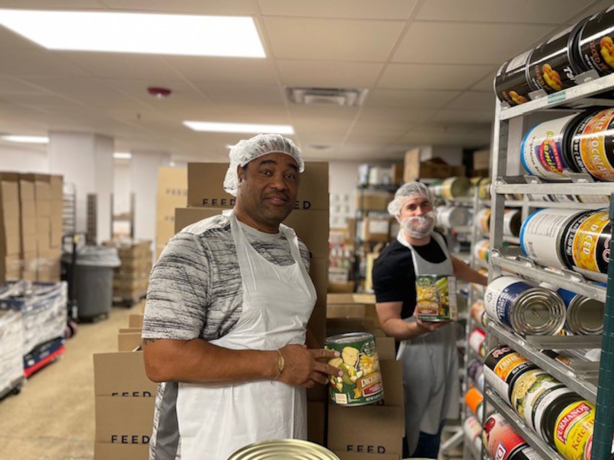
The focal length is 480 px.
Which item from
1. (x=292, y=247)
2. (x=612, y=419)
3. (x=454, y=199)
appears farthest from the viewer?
(x=454, y=199)

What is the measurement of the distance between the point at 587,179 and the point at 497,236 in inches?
18.1

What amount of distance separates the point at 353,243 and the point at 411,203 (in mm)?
5891

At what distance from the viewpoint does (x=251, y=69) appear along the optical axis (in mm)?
3277

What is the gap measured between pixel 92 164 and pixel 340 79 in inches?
202

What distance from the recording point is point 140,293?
24.7ft

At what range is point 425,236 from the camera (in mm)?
2375

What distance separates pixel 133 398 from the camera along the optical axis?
1.88 metres

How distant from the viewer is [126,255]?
7.04 meters

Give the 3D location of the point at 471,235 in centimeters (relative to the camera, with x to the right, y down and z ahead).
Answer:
(129, 5, 375)

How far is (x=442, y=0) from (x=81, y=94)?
11.7 ft

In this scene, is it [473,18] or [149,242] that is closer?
[473,18]

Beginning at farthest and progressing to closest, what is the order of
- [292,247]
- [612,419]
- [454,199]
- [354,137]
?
[354,137]
[454,199]
[292,247]
[612,419]

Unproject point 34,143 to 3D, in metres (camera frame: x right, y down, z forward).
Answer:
(-5.62, -1.78, 9.86)

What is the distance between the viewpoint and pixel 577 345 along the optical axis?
1.31 meters

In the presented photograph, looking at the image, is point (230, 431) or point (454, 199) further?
point (454, 199)

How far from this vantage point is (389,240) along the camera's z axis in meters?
6.19

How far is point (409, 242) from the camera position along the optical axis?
2.36 meters

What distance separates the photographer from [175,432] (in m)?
1.39

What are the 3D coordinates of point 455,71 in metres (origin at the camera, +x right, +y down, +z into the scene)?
(0.97, -1.04, 3.13)

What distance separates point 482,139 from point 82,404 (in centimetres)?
512

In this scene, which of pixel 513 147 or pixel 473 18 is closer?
pixel 513 147

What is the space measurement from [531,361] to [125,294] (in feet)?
21.8
